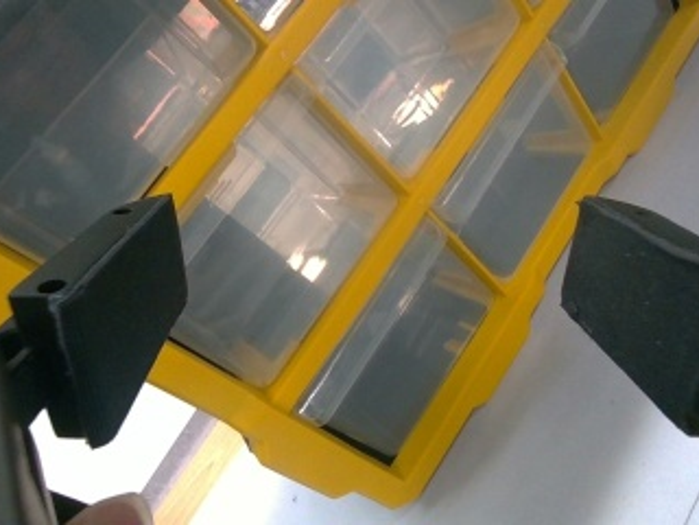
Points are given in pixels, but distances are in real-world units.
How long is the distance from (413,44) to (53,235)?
0.573ft

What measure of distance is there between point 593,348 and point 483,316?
0.196 ft

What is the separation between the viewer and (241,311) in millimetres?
205

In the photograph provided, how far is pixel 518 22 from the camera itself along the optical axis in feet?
0.83

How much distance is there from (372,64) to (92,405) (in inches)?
7.37

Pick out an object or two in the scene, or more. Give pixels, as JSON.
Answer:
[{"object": "clear drawers", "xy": [361, 219]}]

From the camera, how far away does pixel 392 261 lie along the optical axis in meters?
0.23

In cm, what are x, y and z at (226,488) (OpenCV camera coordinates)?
(-10.5, 19.3, 40.1)

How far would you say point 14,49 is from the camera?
14.9 centimetres

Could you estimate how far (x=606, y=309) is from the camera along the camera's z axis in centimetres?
8.9

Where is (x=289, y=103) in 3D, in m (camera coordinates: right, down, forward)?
(-0.025, -0.066, 0.196)

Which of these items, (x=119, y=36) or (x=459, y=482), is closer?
(x=119, y=36)

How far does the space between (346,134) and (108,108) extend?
0.10 m

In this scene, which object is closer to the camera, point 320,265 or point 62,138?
point 62,138

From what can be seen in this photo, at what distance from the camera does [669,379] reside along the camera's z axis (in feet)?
0.25

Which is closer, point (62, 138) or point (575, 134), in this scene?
point (62, 138)

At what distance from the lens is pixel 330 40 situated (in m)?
0.20

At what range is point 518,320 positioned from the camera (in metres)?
0.28
